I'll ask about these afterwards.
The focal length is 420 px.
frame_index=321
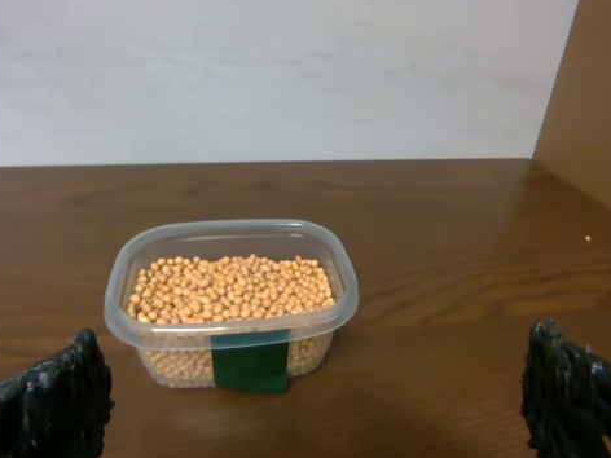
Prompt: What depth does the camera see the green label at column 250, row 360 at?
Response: About 10.1 in from the camera.

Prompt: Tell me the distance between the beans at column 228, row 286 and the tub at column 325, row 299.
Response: The distance is about 2.6 in.

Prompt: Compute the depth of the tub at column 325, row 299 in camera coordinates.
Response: Looks like 10.7 in.

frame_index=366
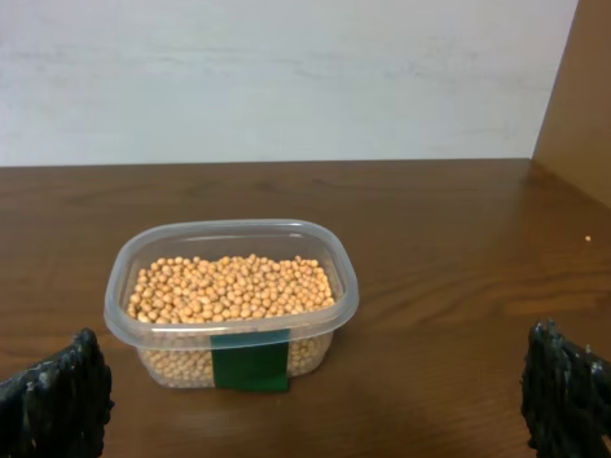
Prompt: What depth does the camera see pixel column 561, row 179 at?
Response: Roughly 24.3 in.

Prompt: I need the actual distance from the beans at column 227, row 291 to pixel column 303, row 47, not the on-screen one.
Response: My estimate is 15.3 in.

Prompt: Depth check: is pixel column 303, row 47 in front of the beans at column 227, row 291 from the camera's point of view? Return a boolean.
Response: False

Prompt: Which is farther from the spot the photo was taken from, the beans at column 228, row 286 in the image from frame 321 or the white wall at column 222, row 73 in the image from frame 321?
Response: The white wall is further.

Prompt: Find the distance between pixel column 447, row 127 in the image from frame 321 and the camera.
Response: 25.1 in, roughly.

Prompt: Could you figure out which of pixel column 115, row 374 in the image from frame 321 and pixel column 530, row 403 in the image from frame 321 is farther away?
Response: I think pixel column 115, row 374 in the image from frame 321.

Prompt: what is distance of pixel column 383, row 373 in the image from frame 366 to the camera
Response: It's roughly 11.8 in from the lens.

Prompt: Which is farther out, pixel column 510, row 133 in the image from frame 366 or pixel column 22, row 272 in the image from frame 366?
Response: It would be pixel column 510, row 133 in the image from frame 366.

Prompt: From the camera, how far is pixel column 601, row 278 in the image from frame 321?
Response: 16.1 in.

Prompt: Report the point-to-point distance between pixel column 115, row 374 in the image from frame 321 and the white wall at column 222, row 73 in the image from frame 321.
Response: I'd say 15.5 in.

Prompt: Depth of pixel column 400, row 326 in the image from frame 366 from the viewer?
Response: Approximately 13.4 in.

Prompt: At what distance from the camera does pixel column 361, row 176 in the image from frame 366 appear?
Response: Looks like 23.2 in.

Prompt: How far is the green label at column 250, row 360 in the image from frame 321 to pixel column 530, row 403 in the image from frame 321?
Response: About 7.3 in apart.

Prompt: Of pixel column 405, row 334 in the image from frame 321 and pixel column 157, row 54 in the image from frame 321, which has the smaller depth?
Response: Pixel column 405, row 334 in the image from frame 321 is nearer the lens.

